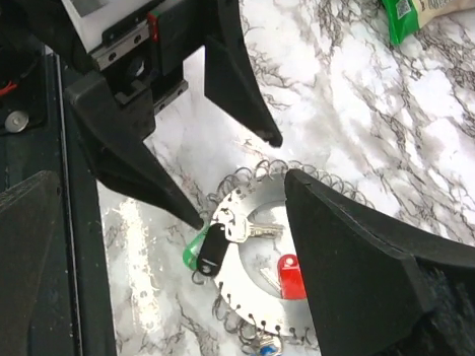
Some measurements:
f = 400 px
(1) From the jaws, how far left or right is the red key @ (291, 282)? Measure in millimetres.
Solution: 97 millimetres right
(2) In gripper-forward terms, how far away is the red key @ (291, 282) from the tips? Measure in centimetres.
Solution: 3.5 centimetres
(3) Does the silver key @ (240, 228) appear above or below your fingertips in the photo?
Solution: Below
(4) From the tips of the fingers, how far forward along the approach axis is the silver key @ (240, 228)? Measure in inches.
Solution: 3.3 inches
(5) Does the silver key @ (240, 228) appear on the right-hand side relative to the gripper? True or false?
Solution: True
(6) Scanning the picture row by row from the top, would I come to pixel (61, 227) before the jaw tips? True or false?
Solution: False
